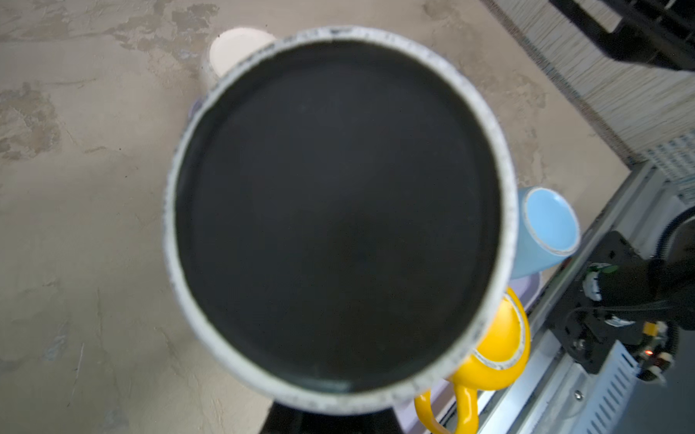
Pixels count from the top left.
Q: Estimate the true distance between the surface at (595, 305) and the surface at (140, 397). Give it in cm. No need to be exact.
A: Roughly 48 cm.
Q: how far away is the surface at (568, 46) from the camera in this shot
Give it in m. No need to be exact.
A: Roughly 0.50 m.
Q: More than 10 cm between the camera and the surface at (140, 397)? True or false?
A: True.
